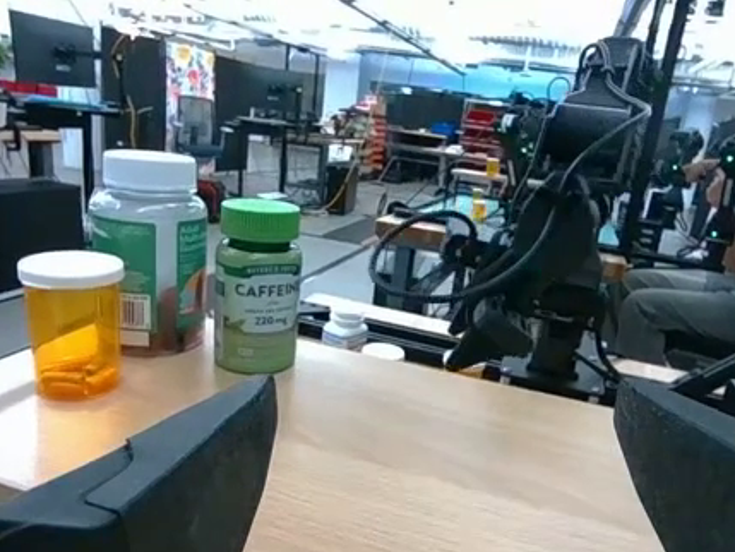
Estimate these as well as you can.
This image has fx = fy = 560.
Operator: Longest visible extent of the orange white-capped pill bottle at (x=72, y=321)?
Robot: approx. 0.074 m
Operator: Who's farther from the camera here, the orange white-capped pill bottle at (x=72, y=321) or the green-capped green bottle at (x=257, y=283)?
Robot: the green-capped green bottle
